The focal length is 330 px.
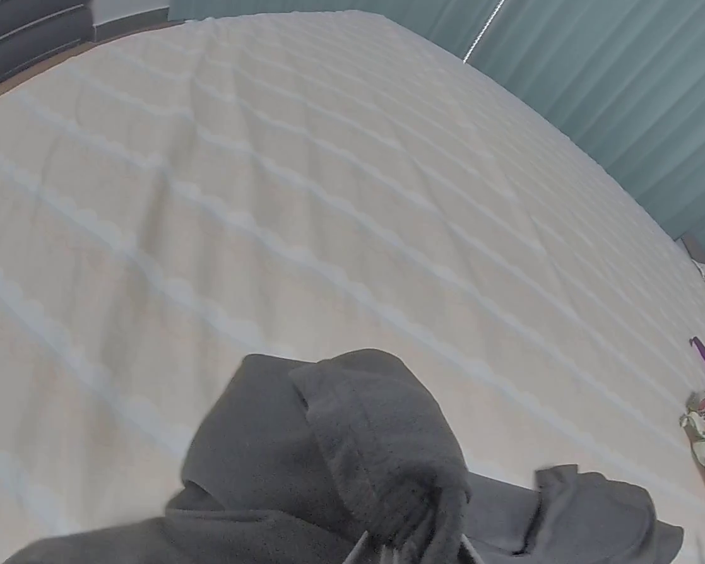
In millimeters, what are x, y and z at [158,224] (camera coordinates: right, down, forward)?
(-146, -48, 238)

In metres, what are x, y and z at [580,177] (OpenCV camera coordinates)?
(0.562, -0.296, 0.715)

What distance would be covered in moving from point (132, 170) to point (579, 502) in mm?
460

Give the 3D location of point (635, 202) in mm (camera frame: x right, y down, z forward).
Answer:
(964, -337, 904)

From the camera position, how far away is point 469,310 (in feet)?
0.924

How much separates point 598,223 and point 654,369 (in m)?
0.333

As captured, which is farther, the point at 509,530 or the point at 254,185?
the point at 254,185

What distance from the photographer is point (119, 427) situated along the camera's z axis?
0.503 ft

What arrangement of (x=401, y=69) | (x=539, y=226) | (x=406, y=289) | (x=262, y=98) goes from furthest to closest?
(x=401, y=69)
(x=539, y=226)
(x=262, y=98)
(x=406, y=289)

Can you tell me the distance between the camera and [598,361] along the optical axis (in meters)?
0.309

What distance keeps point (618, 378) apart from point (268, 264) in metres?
0.409

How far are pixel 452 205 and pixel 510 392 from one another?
22.4 cm

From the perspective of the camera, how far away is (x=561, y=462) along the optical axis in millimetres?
214

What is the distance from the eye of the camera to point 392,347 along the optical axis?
23.5 centimetres

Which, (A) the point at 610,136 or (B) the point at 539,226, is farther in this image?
(A) the point at 610,136

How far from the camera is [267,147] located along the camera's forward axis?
0.328 meters

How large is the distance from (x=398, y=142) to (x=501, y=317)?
0.852 ft

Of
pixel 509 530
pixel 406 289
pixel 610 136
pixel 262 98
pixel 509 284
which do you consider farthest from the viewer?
pixel 610 136

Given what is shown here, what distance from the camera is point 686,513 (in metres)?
0.213

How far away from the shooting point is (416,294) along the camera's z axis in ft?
0.896

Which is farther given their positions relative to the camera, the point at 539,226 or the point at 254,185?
the point at 539,226

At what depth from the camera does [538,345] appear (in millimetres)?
287

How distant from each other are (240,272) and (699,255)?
186.6 centimetres
